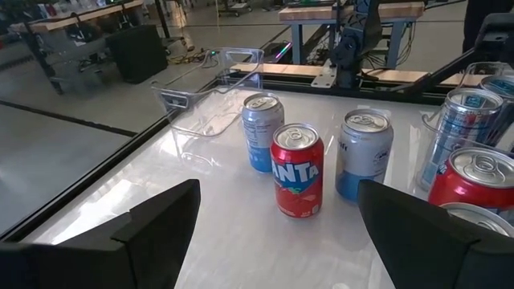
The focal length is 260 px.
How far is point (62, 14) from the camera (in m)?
3.077
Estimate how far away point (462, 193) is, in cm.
23.2
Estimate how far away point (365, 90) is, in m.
0.591
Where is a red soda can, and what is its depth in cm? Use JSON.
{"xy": [297, 148], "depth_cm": 29.2}
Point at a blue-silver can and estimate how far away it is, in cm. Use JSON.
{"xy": [263, 107], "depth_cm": 38.2}
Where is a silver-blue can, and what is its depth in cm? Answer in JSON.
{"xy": [499, 83], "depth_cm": 31.3}
